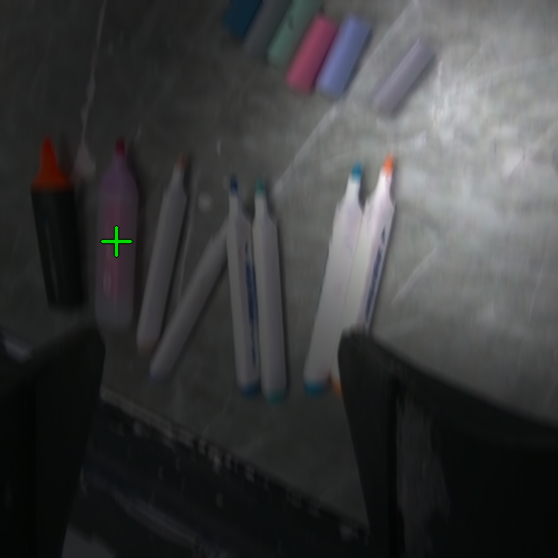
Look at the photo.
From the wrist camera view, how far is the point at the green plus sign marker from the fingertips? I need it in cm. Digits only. 14.3
